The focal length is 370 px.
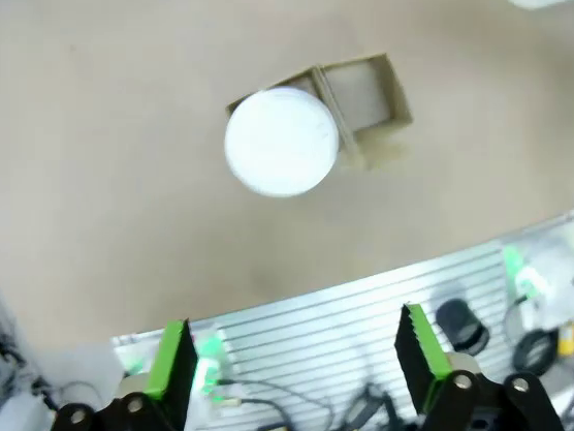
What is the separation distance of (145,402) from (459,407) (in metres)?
0.09

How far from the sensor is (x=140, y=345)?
70.3cm

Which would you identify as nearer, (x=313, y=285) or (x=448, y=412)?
(x=448, y=412)

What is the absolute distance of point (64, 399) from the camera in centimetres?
169.3

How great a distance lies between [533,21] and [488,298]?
0.54m

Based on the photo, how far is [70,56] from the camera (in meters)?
0.42

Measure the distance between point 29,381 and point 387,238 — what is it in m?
2.12

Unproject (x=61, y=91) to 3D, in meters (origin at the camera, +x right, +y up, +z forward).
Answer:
(-0.313, 0.178, 0.439)

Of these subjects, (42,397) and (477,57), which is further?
(42,397)

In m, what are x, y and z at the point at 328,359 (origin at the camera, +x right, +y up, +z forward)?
(0.088, -0.294, 0.729)

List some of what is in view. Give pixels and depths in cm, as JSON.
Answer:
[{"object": "carrier", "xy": [368, 96], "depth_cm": 45.0}]

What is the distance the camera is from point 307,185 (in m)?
0.31

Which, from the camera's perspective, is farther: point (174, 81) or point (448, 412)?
point (174, 81)

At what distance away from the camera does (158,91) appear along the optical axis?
445mm

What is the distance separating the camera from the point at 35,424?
1564 mm

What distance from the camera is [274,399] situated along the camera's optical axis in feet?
2.48

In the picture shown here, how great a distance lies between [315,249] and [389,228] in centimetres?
10.6

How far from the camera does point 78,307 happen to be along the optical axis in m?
0.53
